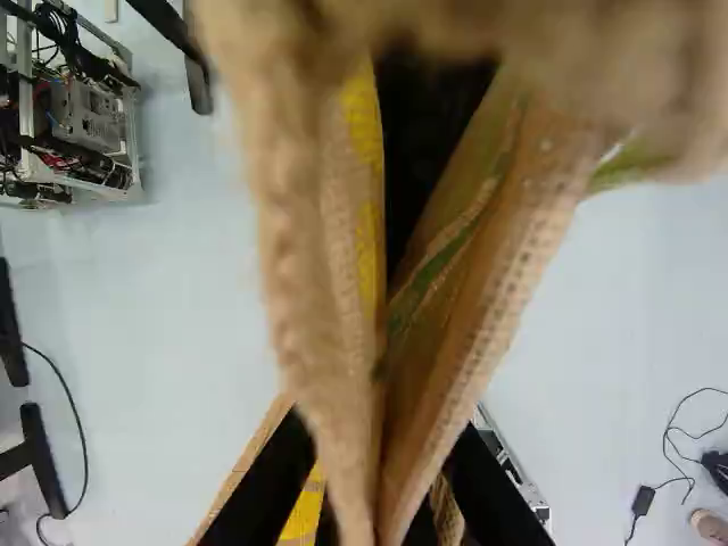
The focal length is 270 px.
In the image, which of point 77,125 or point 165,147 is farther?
point 165,147

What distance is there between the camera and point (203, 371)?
112.5 centimetres

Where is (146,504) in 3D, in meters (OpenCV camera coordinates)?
(-1.051, 1.010, 1.203)

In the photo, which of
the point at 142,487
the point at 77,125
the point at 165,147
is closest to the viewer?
the point at 77,125

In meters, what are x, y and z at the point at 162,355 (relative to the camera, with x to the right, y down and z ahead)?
(-0.896, 0.300, 1.131)

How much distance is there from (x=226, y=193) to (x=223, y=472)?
115.6 centimetres

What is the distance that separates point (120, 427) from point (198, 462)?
392 mm

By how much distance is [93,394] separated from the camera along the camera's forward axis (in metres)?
1.172

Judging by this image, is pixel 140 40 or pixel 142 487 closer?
pixel 140 40

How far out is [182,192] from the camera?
1.056 m

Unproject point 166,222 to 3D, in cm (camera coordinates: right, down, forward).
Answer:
(-83.1, -24.6, 107.3)

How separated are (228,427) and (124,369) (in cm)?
51.6

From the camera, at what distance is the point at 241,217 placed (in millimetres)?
1048

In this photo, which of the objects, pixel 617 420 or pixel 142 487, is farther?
pixel 142 487

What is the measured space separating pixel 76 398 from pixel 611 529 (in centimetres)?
236.5

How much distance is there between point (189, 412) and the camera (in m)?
1.147

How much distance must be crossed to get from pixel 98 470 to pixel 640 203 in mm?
2515

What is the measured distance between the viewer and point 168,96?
1022 millimetres

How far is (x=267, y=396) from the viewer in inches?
43.83

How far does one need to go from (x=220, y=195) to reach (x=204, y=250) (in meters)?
0.228

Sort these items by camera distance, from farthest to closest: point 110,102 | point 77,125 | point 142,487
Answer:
1. point 142,487
2. point 110,102
3. point 77,125

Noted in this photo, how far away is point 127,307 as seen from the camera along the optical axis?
1.121 meters

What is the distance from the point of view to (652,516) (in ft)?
3.448
